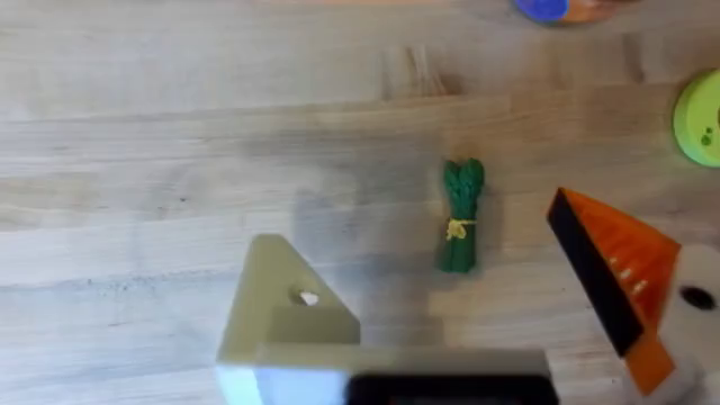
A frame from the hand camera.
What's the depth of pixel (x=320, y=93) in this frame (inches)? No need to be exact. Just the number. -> 14
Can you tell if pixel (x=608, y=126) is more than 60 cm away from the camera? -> no
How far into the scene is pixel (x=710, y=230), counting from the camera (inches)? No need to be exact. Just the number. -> 15
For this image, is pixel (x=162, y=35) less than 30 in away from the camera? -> yes
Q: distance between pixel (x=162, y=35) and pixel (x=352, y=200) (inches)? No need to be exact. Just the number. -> 9
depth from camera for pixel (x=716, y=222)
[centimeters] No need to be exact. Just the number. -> 38
